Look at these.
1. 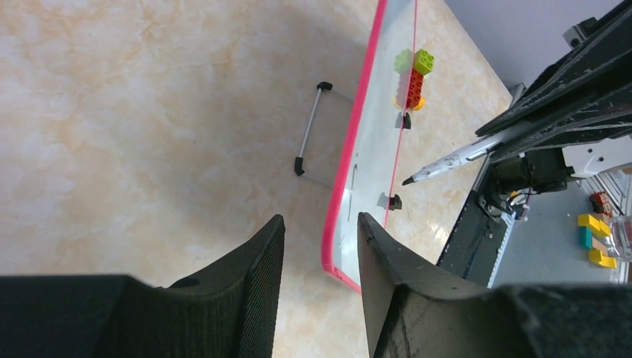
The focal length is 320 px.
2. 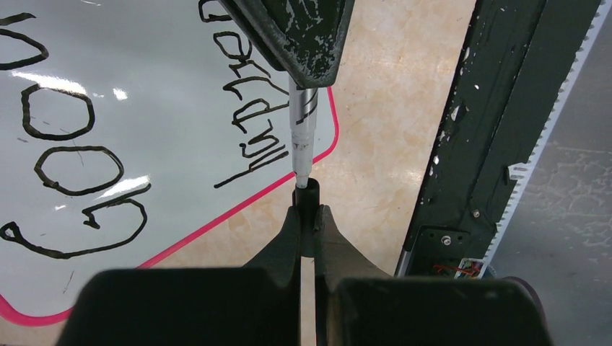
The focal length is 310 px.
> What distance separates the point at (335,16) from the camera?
Roughly 8.9 centimeters.
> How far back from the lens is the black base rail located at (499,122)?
It's about 36.5 centimeters away.
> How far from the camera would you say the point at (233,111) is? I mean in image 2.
25.5 centimeters, roughly.
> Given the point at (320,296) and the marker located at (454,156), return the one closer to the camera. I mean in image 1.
The nearer one is the marker located at (454,156).
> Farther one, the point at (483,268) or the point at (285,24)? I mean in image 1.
It would be the point at (483,268).
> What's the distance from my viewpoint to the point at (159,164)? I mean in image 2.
Its depth is about 22.3 centimeters.
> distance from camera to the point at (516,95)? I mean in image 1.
Depth: 80.0 centimeters.
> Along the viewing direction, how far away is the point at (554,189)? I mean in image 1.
Around 56.0 centimeters.
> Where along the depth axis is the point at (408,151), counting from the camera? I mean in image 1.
Maybe 56.1 centimeters.
